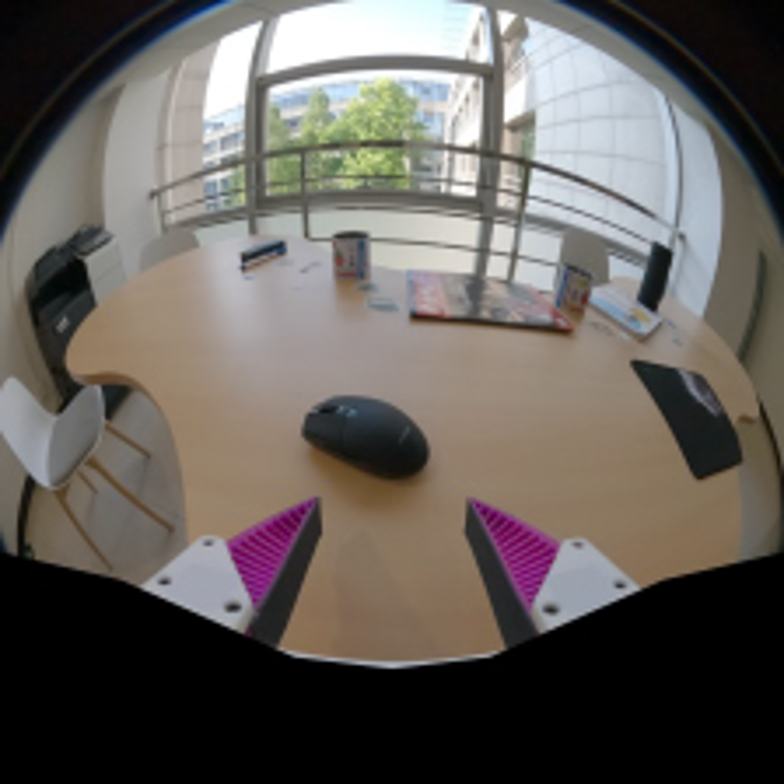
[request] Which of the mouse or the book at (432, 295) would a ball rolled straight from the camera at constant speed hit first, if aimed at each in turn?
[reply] the mouse
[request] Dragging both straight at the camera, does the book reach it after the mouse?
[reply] yes
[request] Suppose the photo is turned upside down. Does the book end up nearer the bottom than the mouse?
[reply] yes
